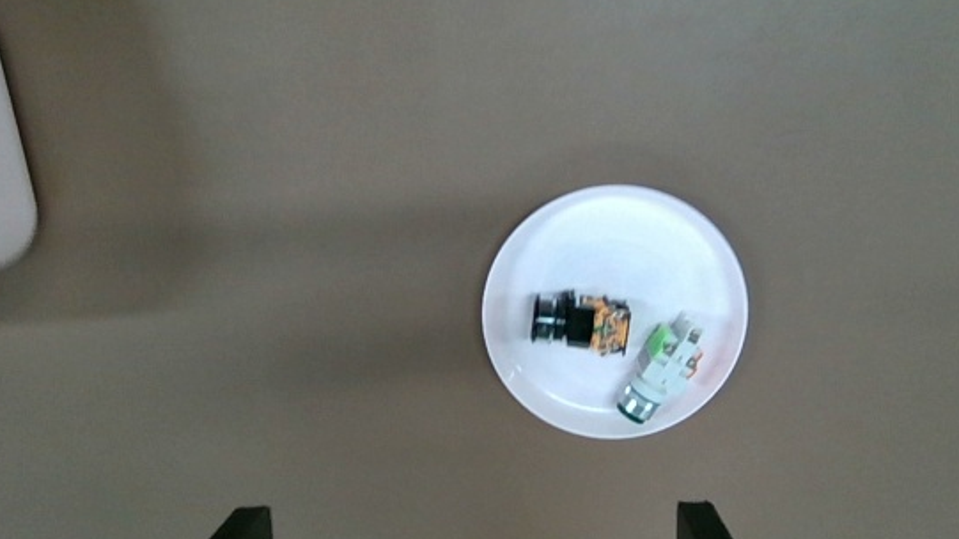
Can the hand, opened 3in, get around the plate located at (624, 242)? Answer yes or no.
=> no
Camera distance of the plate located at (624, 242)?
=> 0.477m.
